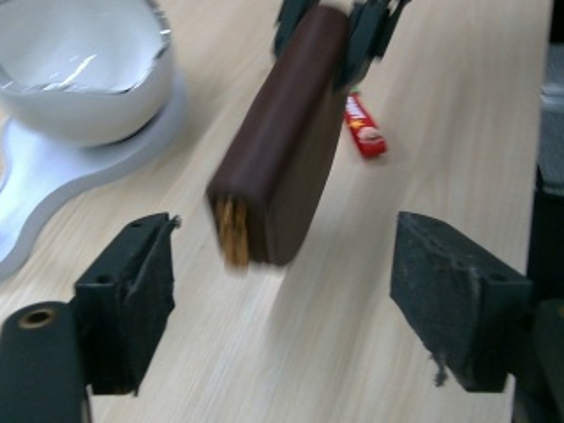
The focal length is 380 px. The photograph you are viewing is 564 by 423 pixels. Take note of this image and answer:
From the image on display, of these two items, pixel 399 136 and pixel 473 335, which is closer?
pixel 473 335

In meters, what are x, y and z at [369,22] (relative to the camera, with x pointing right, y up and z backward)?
(0.036, 0.080, -0.164)

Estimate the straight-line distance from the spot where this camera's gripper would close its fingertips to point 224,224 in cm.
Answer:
4.0

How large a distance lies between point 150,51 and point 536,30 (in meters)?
0.322

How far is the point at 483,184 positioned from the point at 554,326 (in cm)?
22.2

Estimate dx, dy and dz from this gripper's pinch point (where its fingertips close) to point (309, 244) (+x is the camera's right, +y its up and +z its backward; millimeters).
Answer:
(16, -14, -136)

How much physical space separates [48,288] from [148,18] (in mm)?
208

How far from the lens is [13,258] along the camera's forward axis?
254 millimetres

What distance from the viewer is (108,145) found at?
297mm

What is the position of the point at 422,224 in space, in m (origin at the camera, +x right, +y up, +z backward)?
(0.033, -0.003, -0.093)

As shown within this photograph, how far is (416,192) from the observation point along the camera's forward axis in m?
0.264

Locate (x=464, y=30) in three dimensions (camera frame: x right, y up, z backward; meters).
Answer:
(0.162, 0.161, -0.351)

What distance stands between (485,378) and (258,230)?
0.091 m

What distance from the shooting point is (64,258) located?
0.261 m

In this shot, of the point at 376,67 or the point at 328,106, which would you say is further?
the point at 376,67

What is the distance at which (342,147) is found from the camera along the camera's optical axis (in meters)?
0.292

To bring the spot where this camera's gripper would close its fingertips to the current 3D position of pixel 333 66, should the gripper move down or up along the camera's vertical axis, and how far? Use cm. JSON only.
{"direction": "up", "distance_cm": 6.8}

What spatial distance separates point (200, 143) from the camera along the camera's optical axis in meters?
0.309

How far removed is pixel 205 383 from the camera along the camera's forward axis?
0.208 metres

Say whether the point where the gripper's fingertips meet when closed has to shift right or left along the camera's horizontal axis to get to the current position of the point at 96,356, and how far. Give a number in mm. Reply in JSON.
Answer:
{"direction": "left", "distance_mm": 35}

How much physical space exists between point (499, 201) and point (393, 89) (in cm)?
12.4

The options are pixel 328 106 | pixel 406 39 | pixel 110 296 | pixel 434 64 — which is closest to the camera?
pixel 110 296

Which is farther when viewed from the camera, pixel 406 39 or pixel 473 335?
pixel 406 39

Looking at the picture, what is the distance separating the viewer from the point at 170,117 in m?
0.312

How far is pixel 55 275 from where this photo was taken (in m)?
0.254

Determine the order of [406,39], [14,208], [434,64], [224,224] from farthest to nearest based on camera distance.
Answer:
[406,39], [434,64], [14,208], [224,224]

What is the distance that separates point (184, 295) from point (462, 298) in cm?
19.3
